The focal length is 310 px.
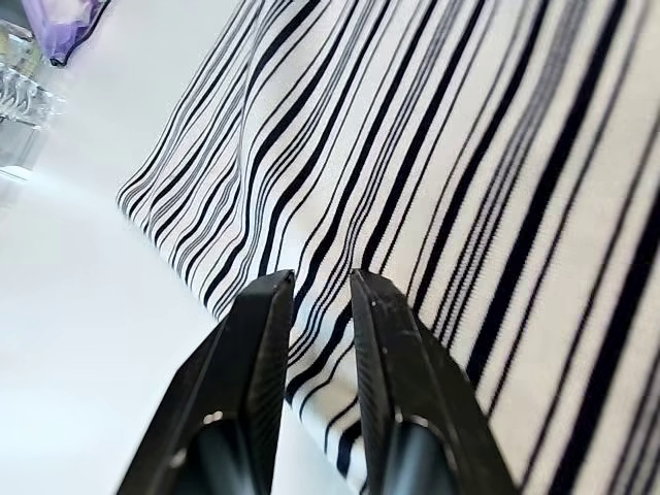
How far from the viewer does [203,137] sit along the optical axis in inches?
7.70

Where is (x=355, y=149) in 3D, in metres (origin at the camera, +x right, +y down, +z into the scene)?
(0.009, -0.049, 0.130)

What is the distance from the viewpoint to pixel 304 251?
0.392 feet

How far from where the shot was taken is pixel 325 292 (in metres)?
0.110

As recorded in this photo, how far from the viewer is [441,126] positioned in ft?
0.363

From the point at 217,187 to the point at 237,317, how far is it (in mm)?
126

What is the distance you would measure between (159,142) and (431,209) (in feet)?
0.703

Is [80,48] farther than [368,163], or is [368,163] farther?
[80,48]

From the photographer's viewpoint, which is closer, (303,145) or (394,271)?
(394,271)

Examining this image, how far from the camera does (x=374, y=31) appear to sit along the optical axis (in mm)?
132

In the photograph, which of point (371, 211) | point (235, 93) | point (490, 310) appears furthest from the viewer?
point (235, 93)

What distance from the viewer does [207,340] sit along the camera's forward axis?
0.064 meters

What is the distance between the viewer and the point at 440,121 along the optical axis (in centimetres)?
11.1

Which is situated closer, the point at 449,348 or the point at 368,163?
the point at 449,348

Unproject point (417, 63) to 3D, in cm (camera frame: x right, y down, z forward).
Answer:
(3.2, -7.6, 11.8)

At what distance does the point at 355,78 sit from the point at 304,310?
0.103 meters

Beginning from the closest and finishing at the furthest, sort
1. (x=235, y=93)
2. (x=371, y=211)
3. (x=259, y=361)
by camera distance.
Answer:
1. (x=259, y=361)
2. (x=371, y=211)
3. (x=235, y=93)

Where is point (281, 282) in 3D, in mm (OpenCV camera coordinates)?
(-14, 4, 81)

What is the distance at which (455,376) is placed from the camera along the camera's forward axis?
0.192 feet

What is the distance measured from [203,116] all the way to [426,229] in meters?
0.172

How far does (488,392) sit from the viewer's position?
78mm

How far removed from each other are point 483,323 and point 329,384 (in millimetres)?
51

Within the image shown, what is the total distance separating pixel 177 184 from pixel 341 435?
0.588 feet
